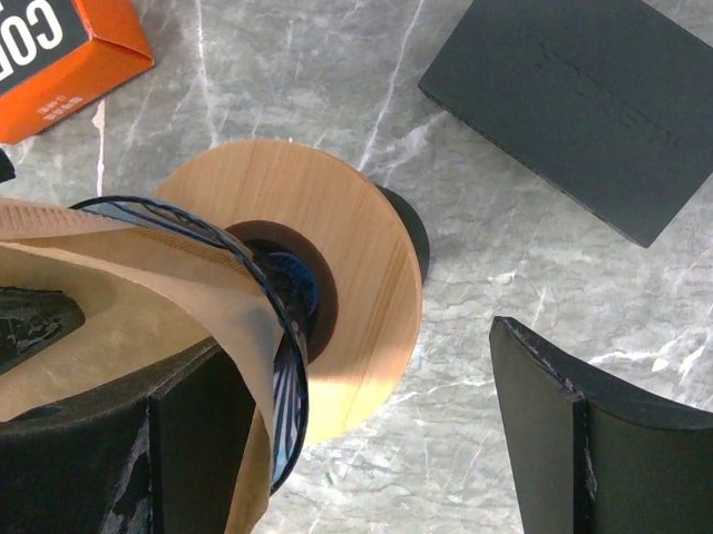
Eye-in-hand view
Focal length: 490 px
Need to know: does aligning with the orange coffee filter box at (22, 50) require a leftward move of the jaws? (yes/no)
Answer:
yes
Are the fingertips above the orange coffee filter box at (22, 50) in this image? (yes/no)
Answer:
No.
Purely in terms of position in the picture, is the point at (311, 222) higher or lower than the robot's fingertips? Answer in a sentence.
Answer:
The point at (311, 222) is higher in the picture.
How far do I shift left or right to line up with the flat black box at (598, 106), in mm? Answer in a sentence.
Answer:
The lateral shift required before the jaws line up with the flat black box at (598, 106) is 114mm right.
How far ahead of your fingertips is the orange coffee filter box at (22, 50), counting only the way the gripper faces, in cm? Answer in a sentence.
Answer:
The forward distance from the fingertips along the approach axis to the orange coffee filter box at (22, 50) is 20.6cm.
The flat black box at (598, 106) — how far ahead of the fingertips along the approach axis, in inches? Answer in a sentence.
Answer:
The along-axis distance from the fingertips to the flat black box at (598, 106) works out to 6.0in.
